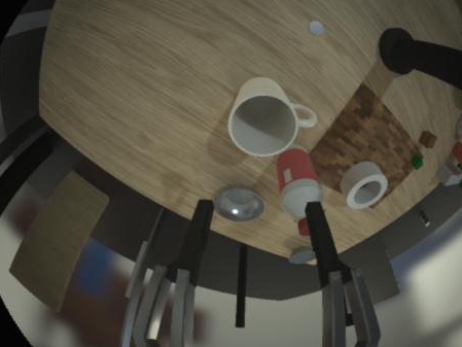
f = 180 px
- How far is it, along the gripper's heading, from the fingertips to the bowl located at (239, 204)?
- around 20.4 cm
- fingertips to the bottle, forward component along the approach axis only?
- around 9.7 cm
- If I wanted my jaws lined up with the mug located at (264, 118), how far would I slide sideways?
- 1.0 cm to the right
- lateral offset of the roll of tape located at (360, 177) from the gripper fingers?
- 21.9 cm to the right
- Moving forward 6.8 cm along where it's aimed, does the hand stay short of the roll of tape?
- yep
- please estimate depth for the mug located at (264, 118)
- around 29.3 cm
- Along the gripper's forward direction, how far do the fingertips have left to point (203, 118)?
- around 20.5 cm
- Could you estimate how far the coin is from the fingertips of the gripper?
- around 26.8 cm
